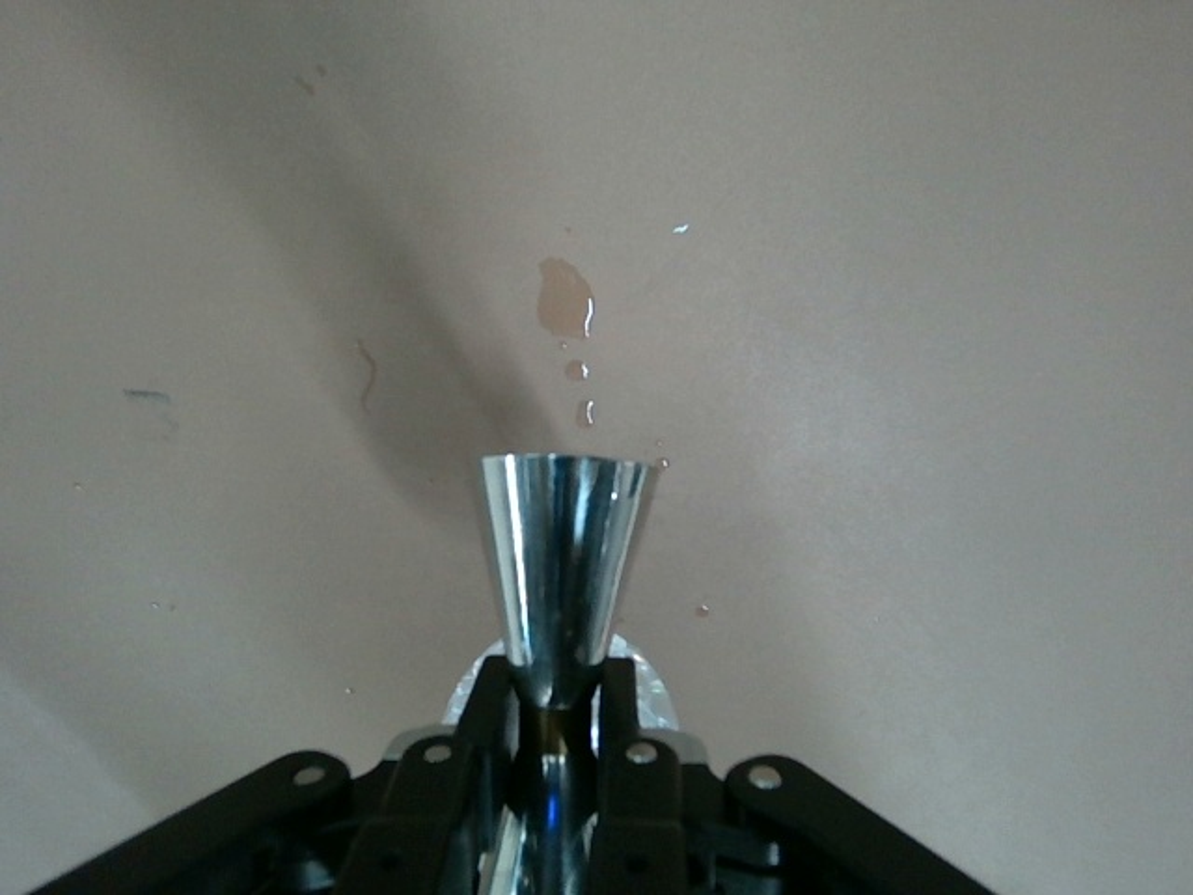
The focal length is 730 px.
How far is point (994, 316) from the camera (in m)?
0.309
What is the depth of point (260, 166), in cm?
28.1
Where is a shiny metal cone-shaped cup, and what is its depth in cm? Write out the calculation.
Location: (562, 511)
Opposite edges: (566, 455), (566, 707)
Span in the image = 707 - 455 = 252 px
Actual span ≈ 4.7 cm
Distance = focal length × actual span / span in the image = 730 × 4.7 / 252 = 13.6 cm
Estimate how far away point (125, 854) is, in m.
0.093
